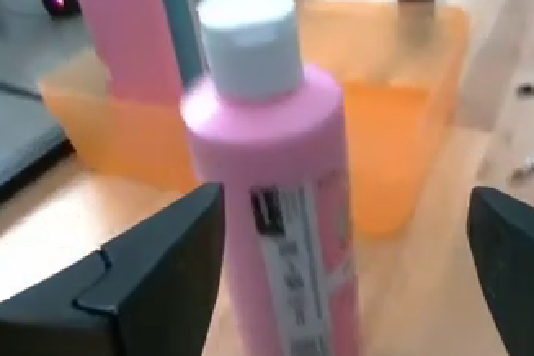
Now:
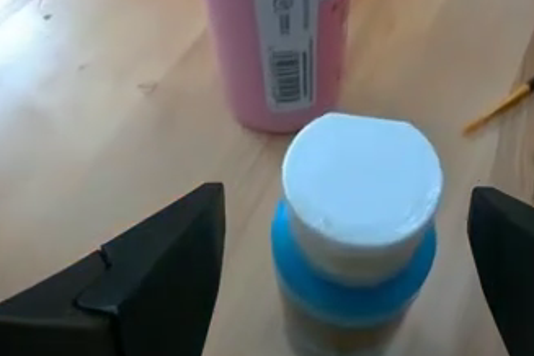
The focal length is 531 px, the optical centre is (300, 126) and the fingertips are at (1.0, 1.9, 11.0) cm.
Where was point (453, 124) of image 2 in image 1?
out of view
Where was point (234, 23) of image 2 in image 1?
[256, 320]
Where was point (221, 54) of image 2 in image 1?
[246, 345]
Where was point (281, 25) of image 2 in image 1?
[297, 317]
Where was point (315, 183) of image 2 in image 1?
out of view
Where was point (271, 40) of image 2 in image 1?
[289, 330]
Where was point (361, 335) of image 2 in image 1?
out of view
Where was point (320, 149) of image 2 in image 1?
out of view
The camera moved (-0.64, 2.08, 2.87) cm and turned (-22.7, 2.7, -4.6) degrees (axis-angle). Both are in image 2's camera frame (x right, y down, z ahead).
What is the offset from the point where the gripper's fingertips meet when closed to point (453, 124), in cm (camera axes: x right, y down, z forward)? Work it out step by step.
In image 1: out of view, so can't triangulate
Depth by eye ≈ 21.2 cm
Right of the camera = (x - centre x) × depth / focal length = (453 - 300) × 21.2 / 531 = 6.1 cm
Down from the camera = (y - centre y) × depth / focal length = (124 - 126) × 21.2 / 531 = -0.1 cm
Offset = (right, down, depth) - fingertips = (6.1, -0.1, 21.2) - (1.0, 1.9, 11.0) = (5.1, -2.0, 10.2) cm
Would closing now pinch that exact spot? no
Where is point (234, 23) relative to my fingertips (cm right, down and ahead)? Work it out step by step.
In image 1: (256, 320)
Lens distortion: small
Corrected for the turn = (256, 320) rotated by (22.7, -2.7, 4.6) degrees = (227, 97)
Disparity in y = 97 - 23 = 74 px
Pixels from centre = 97 - 126 = -29 px
Depth = (focal length × move down - pixels from centre × move ahead) / disparity = (531 × 2.08 - (-29) × 2.87) / 74 = (1104.48 - (-83.23)) / 74 = 1187.71 / 74 = 16.1 cm
Right of the camera = (x - centre x) × depth / focal length = (234 - 300) × 16.1 / 531 = -2.0 cm
Down from the camera = (y - centre y) × depth / focal length = (23 - 126) × 16.1 / 531 = -3.1 cm
Offset = (right, down, depth) - fingertips = (-2.0, -3.1, 16.1) - (1.0, 1.9, 11.0) = (-3.0, -5.0, 5.1) cm
Would closing now pinch that exact spot? no
